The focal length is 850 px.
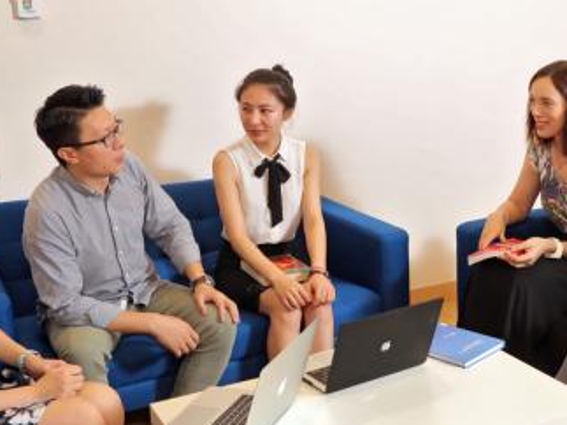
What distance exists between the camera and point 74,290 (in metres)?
2.64

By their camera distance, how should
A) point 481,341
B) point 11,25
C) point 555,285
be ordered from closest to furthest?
point 481,341 → point 555,285 → point 11,25

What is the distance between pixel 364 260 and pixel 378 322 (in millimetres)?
1132

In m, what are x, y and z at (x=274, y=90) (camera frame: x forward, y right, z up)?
(2.99, -0.03, 0.43)

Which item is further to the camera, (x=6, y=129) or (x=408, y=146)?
(x=408, y=146)

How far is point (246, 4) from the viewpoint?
11.7 feet

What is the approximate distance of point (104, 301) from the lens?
9.02ft

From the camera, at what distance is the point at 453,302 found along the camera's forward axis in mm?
4048

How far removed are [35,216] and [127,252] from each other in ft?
1.01

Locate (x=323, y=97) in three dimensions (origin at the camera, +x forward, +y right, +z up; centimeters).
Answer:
(377, 18, 51)

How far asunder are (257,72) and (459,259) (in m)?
1.01

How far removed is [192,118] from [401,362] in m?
1.77

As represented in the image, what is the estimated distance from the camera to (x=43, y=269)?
2.63 m

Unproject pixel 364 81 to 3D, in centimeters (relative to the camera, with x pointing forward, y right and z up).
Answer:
(384, 37, 60)

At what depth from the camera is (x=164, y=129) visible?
11.5ft

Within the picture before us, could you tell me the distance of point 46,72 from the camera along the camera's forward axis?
3304 millimetres

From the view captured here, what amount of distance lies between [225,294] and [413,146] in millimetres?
1444

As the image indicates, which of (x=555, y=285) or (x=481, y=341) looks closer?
(x=481, y=341)

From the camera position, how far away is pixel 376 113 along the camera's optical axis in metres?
3.90

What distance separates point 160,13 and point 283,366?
2048 mm

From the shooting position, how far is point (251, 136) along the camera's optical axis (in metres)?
3.06

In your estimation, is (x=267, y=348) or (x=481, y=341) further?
(x=267, y=348)

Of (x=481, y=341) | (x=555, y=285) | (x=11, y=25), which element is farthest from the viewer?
(x=11, y=25)
